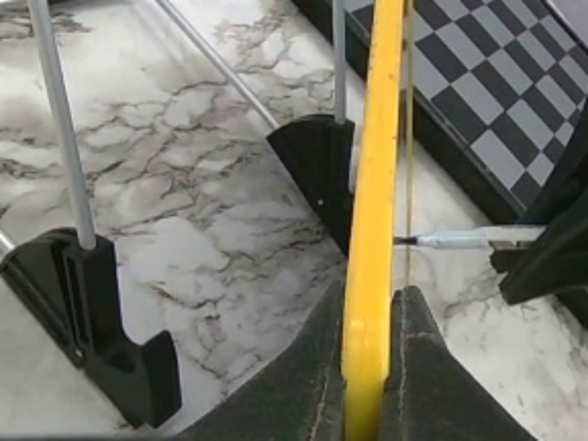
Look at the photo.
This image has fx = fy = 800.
### Judging from the image, how far is the spot at pixel (15, 135) from the spot at pixel (435, 388) (cm)? Roughly is fine.
around 26 cm

### The spot at pixel (339, 223) to the spot at pixel (448, 329), how far (cm)? Roughly is fine.
around 8 cm

### Depth estimate for the spot at pixel (96, 252), please. Use cm. Roughly is fine.
around 26 cm

### If you measured straight from the spot at pixel (335, 431) to the spot at pixel (513, 374) with a ruler, what would you get (cm)? Roughly is fine.
around 35 cm

### Verify: the spot at pixel (513, 374) has smaller depth from the camera than the spot at pixel (15, 135). (Y/N)
N

### Please tell me the depth of the spot at pixel (335, 431) as seen from the camera. Use cm. Roughly is fine.
around 8 cm

